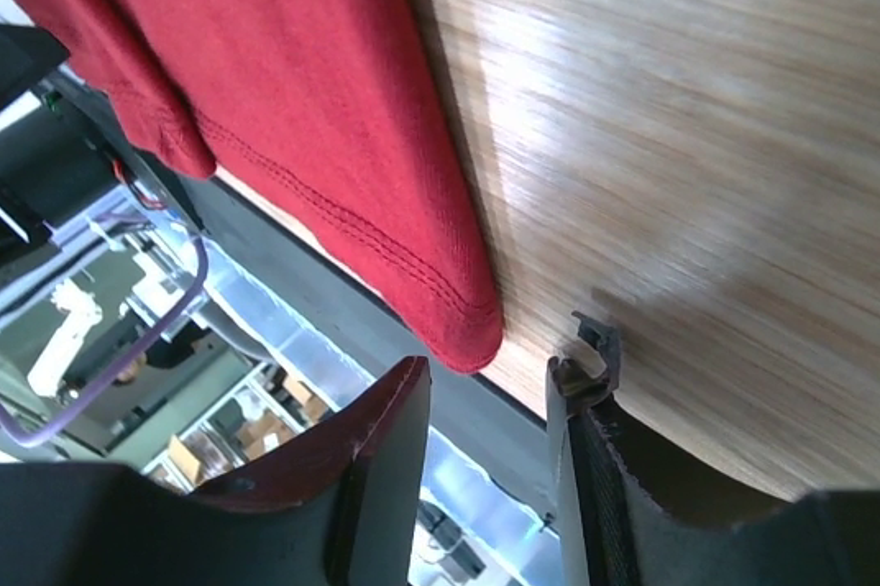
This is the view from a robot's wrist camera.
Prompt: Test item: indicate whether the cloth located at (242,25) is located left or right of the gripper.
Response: left

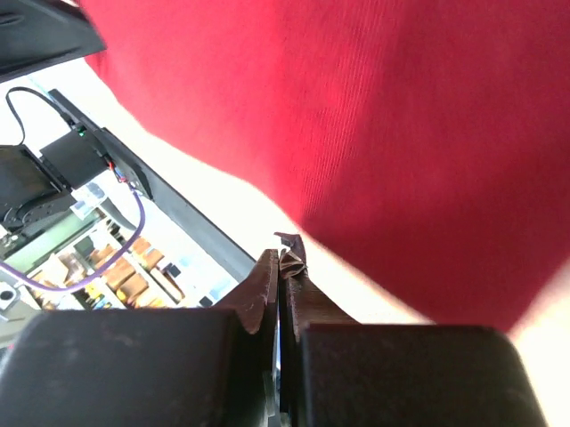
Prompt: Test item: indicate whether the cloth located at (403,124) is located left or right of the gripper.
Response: right

